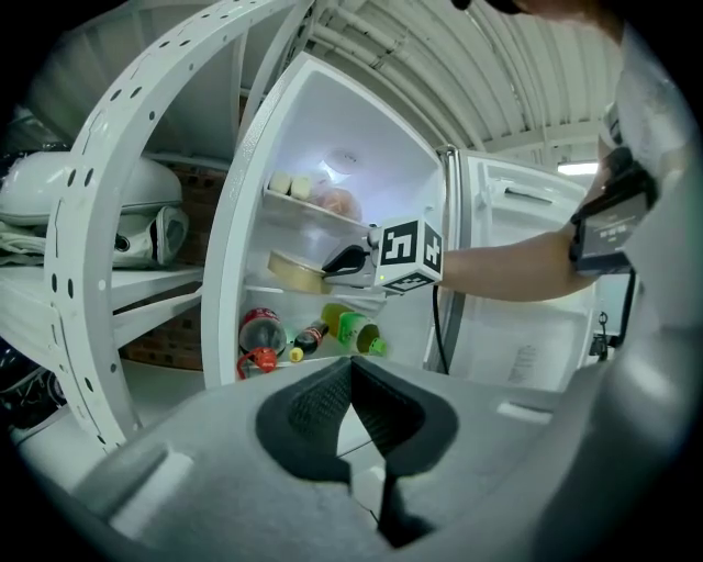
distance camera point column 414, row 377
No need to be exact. 8 cm
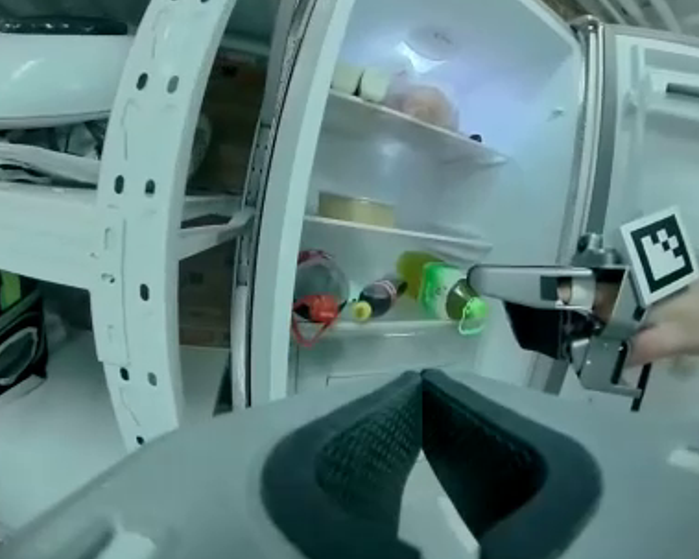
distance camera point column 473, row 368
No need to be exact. 58 cm
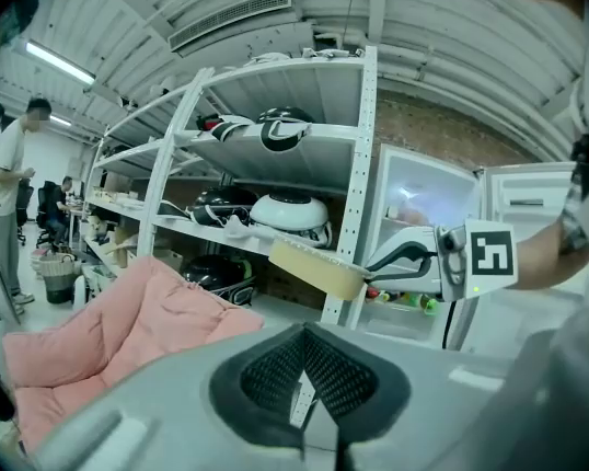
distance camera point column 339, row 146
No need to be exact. 56 cm
